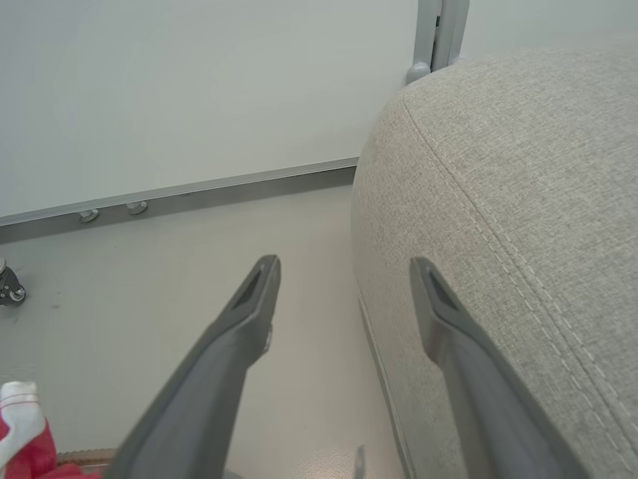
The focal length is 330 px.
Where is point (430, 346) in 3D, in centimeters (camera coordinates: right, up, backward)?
(3.0, -2.9, -8.5)

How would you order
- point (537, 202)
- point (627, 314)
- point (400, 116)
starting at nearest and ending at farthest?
point (627, 314) → point (537, 202) → point (400, 116)

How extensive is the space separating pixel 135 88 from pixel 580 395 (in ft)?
1.924

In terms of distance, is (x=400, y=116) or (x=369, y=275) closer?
(x=400, y=116)

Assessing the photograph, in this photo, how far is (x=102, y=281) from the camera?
0.586 meters

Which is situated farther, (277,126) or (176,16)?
(277,126)

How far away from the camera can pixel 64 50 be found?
42.9 centimetres

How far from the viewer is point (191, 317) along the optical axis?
0.520m

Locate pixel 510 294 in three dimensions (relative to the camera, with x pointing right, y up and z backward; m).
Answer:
(0.085, -0.025, -0.141)

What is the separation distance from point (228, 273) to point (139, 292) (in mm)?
153

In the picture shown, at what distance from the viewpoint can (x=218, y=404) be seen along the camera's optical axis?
6.6cm

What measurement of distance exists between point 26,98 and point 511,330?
64.9 centimetres

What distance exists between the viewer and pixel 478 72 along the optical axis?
0.764 ft

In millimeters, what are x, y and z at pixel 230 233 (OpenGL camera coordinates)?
(-169, 10, -628)

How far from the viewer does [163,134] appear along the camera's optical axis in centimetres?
53.7

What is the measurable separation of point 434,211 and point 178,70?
0.450 m

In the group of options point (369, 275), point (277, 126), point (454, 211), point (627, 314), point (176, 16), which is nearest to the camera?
point (627, 314)

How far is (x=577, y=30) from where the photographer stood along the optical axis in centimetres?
49.3

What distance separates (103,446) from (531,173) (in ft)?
1.786

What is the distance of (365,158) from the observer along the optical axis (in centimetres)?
29.1

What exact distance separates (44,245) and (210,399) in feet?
2.626

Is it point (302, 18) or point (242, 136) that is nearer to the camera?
point (302, 18)

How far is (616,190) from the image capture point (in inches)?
5.37
